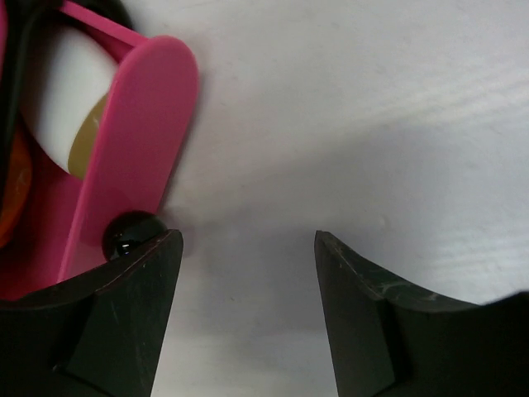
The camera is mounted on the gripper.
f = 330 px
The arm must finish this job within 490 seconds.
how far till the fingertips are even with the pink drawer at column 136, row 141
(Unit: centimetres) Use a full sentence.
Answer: The forward distance from the fingertips along the gripper's pointing direction to the pink drawer at column 136, row 141 is 2.4 centimetres.
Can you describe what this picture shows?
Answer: A dark two-fingered gripper is above a pale grey surface, next to a pink drawer-like container with a round black knob and white, orange and black things inside.
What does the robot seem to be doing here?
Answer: Possibly opening or closing a pink drawer
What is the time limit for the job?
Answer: 490 seconds
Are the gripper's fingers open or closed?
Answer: Open
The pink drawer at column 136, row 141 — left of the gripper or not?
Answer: Yes.
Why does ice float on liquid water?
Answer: Ice floats because it is less dense than liquid water.
